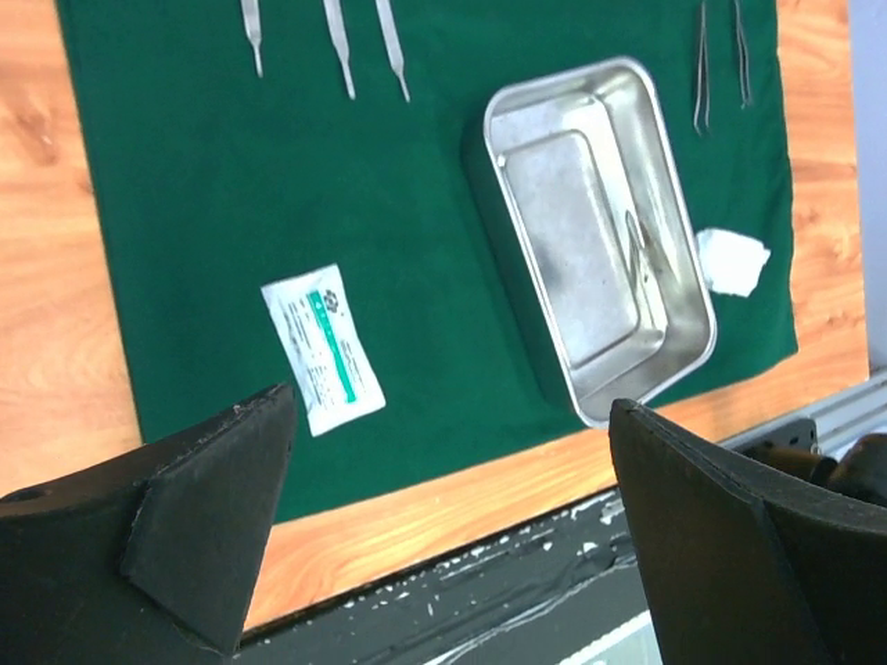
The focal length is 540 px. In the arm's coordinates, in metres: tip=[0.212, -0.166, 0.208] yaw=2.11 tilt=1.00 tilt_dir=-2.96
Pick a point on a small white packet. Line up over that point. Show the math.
Small white packet: at (309, 308)
Going straight down, the gripper lands at: (295, 376)
Offset right in the image ~ 0.007 m
Offset up in the image ~ 0.040 m
Image right, in the arm's axes = (cos(yaw), sin(yaw)) = (cos(2.11), sin(2.11)) = (-0.513, 0.858)
Image up, in the arm's axes = (-sin(yaw), cos(yaw)) = (-0.858, -0.513)
Move = offset right * image right + offset up * image up = 0.007 * (-0.513, 0.858) + 0.040 * (-0.858, -0.513) = (-0.038, -0.015) m
New position = tip + move = (0.212, -0.166) + (-0.038, -0.015) = (0.174, -0.181) m
Length of the move = sqrt((-0.038)**2 + (-0.015)**2) = 0.041 m
Lined up already (within 0.02 m)? 0.041 >= 0.02, so no
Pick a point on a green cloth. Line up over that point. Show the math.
Green cloth: at (239, 180)
Going straight down, the gripper lands at: (295, 376)
Offset right in the image ~ -0.036 m
Offset up in the image ~ 0.109 m
Image right, in the arm's axes = (cos(yaw), sin(yaw)) = (cos(2.11), sin(2.11)) = (-0.513, 0.858)
Image up, in the arm's axes = (-sin(yaw), cos(yaw)) = (-0.858, -0.513)
Move = offset right * image right + offset up * image up = -0.036 * (-0.513, 0.858) + 0.109 * (-0.858, -0.513) = (-0.075, -0.087) m
New position = tip + move = (0.212, -0.166) + (-0.075, -0.087) = (0.137, -0.253) m
Length of the move = sqrt((-0.075)**2 + (-0.087)**2) = 0.115 m
Lined up already (within 0.02 m)? 0.115 >= 0.02, so no
